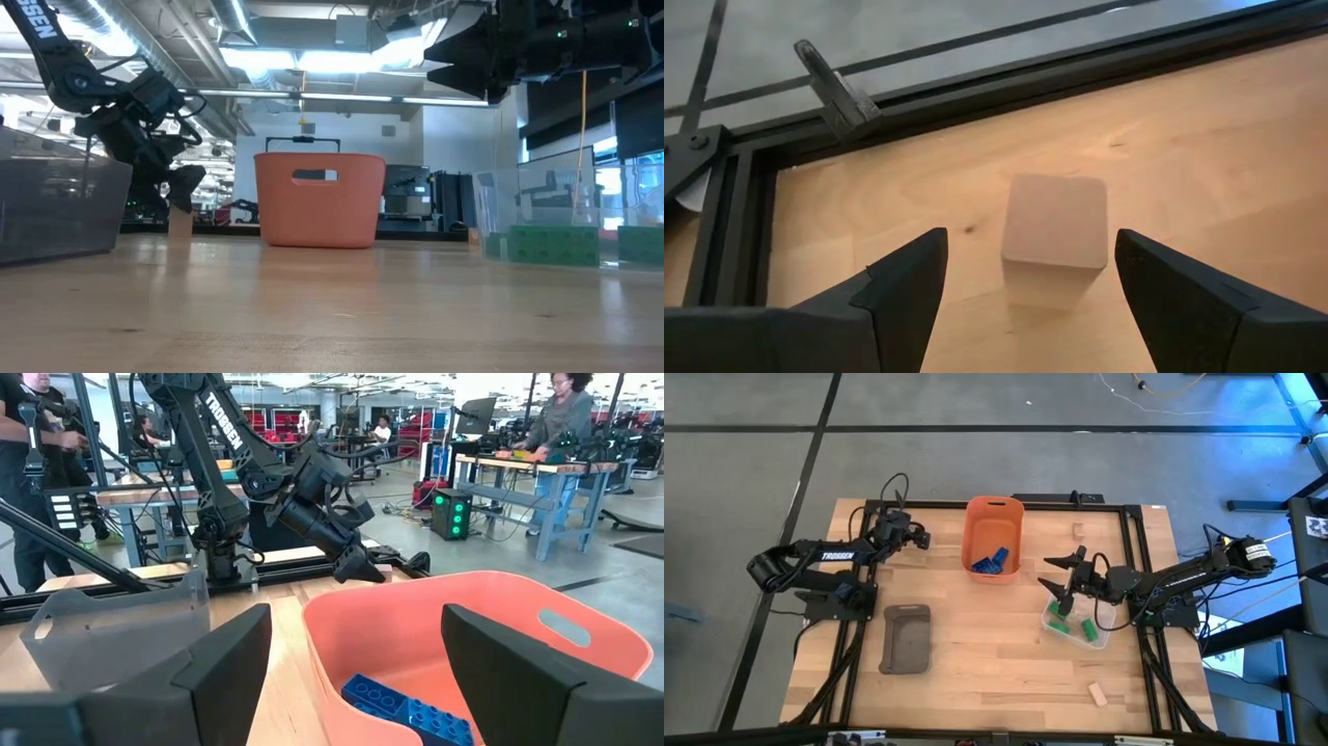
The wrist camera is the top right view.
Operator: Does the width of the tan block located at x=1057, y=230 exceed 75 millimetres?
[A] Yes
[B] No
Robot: B
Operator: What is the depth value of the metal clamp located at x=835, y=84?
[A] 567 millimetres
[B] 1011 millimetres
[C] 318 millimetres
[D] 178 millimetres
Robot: D
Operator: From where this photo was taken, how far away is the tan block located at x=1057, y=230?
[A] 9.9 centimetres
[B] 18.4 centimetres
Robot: A
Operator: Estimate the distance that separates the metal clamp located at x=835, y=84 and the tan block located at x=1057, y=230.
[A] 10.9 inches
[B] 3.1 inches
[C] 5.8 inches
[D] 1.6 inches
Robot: C
